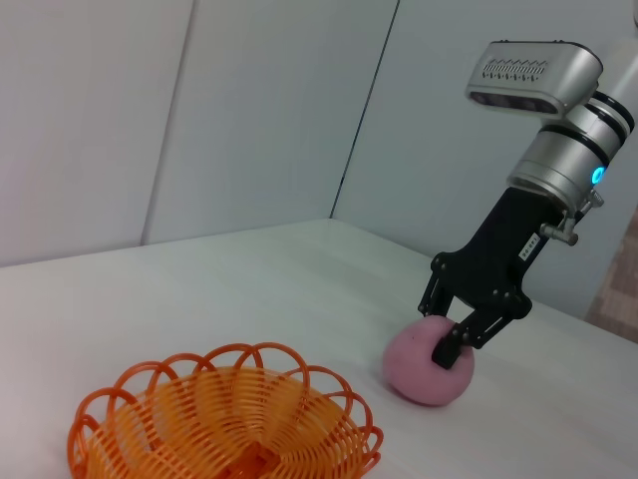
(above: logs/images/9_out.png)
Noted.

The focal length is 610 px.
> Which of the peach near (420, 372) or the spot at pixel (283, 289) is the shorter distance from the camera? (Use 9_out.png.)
the peach near (420, 372)
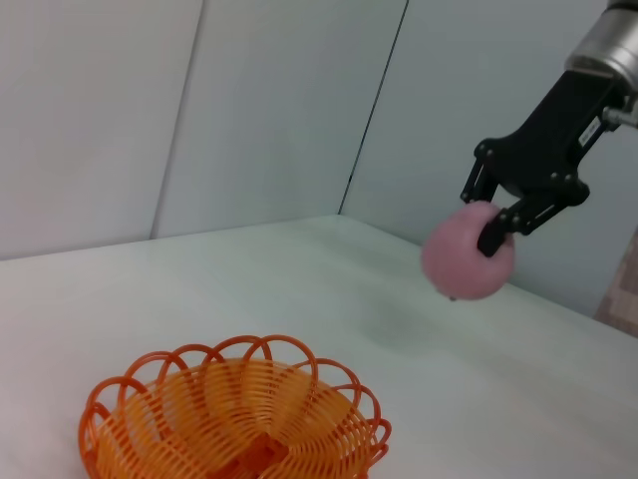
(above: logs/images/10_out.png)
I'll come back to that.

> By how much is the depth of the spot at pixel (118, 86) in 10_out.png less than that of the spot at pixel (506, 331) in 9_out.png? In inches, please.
6.5in
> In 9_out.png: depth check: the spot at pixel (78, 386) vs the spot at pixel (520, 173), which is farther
the spot at pixel (520, 173)
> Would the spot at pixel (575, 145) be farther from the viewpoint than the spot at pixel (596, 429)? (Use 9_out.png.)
no
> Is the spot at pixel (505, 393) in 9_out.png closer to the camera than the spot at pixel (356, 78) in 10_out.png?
yes
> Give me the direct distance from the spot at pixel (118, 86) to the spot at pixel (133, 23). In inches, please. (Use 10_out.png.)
2.0in
